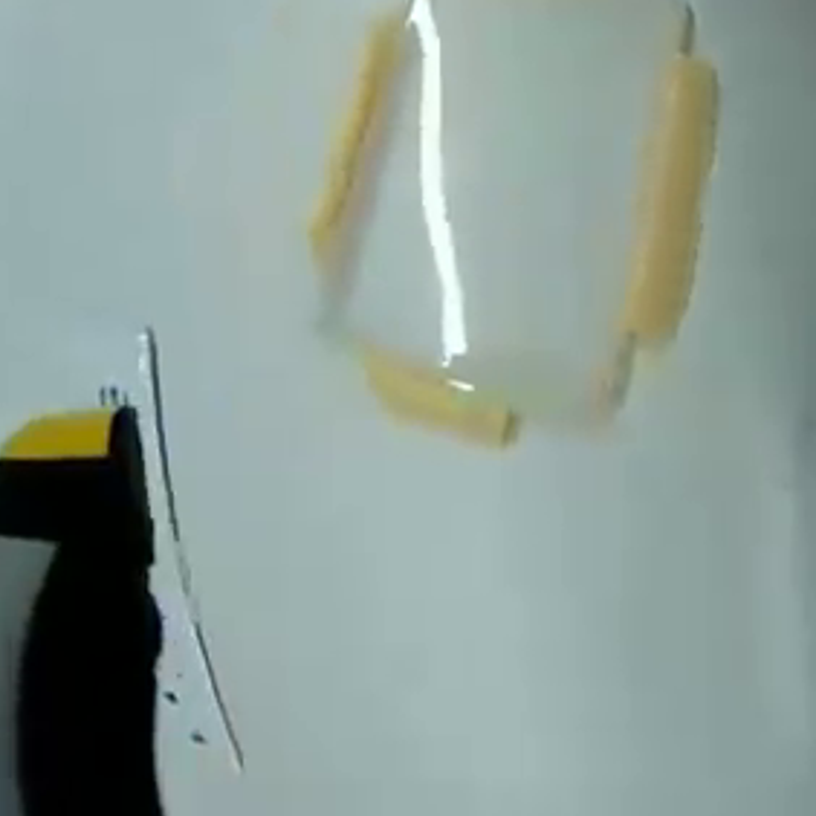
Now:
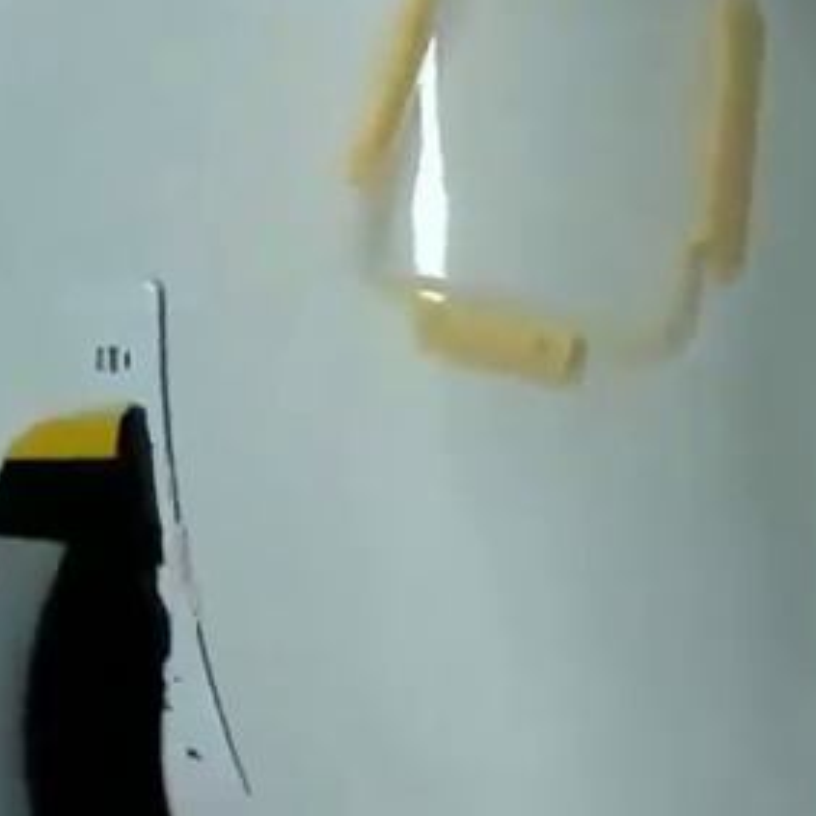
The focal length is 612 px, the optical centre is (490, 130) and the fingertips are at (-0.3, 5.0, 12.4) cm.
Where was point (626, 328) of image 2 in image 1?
[559, 397]
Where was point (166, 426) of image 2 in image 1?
[162, 461]
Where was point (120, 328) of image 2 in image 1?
[115, 370]
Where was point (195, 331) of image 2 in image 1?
[185, 380]
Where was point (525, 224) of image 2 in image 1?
[469, 295]
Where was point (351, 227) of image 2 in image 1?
[315, 291]
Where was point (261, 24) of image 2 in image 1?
[232, 77]
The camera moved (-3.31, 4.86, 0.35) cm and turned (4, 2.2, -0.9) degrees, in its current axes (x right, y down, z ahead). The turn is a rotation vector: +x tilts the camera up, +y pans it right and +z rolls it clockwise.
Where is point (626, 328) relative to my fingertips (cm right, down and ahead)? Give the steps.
In image 1: (559, 397)
Lens distortion: too large to triangulate
Depth by eye ≈ 21.8 cm
Right of the camera ≈ 5.1 cm
Down from the camera ≈ 7.5 cm
From the fingertips = (right, down, depth) - fingertips = (5.1, 7.5, 21.8) - (-0.3, 5.0, 12.4) = (5.4, 2.5, 9.4) cm
Is that point where the fingertips would close? no
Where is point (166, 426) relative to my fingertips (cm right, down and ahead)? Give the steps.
In image 1: (162, 461)
Lens distortion: too large to triangulate
Depth by eye ≈ 23.0 cm
Right of the camera ≈ -15.0 cm
Down from the camera ≈ 13.7 cm
From the fingertips = (right, down, depth) - fingertips = (-15.0, 13.7, 23.0) - (-0.3, 5.0, 12.4) = (-14.7, 8.7, 10.6) cm
Is that point where the fingertips would close? no
